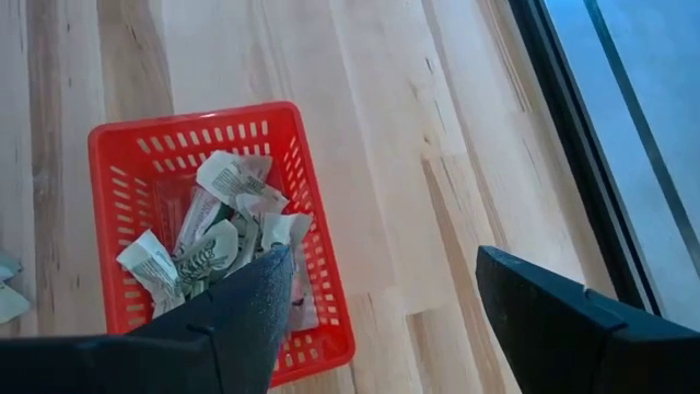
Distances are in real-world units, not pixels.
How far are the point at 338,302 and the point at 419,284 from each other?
0.287 ft

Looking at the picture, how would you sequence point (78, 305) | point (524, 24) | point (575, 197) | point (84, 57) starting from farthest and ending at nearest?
point (524, 24) → point (575, 197) → point (84, 57) → point (78, 305)

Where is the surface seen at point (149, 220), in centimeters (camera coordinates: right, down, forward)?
(-13.3, 1.4, 22.6)

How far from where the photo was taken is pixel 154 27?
0.27m

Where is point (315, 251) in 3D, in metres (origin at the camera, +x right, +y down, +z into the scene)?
(-0.025, 0.033, 0.218)

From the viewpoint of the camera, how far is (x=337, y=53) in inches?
11.69

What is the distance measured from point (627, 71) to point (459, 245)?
1.79m

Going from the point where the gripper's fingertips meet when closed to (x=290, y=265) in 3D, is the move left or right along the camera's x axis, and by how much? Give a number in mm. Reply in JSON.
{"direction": "left", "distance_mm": 29}

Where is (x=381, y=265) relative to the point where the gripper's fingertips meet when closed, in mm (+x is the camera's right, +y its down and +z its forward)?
(8, 31, 150)

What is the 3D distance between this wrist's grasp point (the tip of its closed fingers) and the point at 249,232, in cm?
13.1

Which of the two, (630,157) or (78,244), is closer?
(78,244)

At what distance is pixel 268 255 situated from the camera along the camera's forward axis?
99 millimetres

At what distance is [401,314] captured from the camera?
0.831ft

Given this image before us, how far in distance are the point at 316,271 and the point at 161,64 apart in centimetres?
19.4

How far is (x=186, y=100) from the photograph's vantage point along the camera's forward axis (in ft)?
0.85

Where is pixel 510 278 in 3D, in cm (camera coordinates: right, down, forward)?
(3.8, 2.0, 8.7)

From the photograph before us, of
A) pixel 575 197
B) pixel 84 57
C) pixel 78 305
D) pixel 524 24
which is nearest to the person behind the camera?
pixel 78 305

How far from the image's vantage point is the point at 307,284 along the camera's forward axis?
0.24 meters

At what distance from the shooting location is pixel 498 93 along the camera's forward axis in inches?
12.66

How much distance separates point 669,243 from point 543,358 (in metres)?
1.78

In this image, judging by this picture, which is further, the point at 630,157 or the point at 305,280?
the point at 630,157

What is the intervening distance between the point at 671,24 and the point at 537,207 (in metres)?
2.07

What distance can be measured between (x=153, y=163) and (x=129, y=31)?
4.65 inches

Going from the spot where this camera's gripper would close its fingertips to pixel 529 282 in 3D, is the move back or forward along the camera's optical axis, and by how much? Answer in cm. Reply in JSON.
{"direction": "back", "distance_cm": 3.0}

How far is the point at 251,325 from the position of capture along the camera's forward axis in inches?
2.92

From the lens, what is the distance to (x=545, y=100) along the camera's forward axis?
33.1 cm

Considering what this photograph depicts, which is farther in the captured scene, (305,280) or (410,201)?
(410,201)
